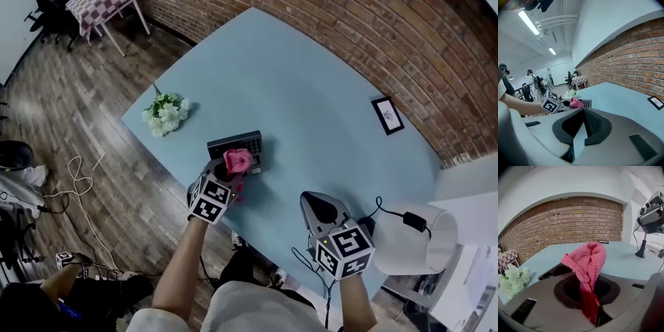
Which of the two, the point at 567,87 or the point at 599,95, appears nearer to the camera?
the point at 599,95

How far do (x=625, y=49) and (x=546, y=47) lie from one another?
11.595 feet

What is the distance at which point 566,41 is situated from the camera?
2.533 metres

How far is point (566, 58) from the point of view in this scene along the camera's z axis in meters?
4.384

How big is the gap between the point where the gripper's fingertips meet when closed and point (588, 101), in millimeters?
219

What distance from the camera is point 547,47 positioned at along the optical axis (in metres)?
2.195

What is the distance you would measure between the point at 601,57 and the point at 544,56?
5.476 meters

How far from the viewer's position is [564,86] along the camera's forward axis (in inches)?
164.86

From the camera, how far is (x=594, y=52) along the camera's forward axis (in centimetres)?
99.9

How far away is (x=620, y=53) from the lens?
443 mm

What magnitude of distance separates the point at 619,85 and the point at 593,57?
3.021 feet

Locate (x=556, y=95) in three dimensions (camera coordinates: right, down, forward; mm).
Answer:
(-134, 69, 246)

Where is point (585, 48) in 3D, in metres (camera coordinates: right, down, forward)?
(0.102, -0.908, 1.102)

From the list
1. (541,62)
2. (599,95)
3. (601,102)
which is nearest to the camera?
(601,102)

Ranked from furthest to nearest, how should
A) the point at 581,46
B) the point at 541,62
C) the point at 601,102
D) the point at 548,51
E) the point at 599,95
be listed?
the point at 541,62, the point at 548,51, the point at 581,46, the point at 599,95, the point at 601,102

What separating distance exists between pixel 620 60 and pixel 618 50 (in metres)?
0.141

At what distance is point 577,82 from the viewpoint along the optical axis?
1.986m

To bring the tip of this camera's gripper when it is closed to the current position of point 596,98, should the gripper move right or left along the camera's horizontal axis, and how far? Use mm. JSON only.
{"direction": "right", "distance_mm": 161}

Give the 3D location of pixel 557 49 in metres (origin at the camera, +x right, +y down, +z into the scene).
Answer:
(-1.959, -2.715, 3.277)

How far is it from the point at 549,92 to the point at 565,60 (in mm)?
4935

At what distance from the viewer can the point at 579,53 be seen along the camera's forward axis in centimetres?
172.9

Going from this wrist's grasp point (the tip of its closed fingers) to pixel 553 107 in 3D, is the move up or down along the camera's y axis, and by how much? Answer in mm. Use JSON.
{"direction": "down", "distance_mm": 59}

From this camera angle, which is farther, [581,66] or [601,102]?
[581,66]

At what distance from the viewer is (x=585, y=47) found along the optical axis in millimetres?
1095

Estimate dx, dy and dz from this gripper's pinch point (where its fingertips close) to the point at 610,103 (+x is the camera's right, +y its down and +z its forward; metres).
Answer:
(0.255, 0.129, 0.254)

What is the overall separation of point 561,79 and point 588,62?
3920 millimetres
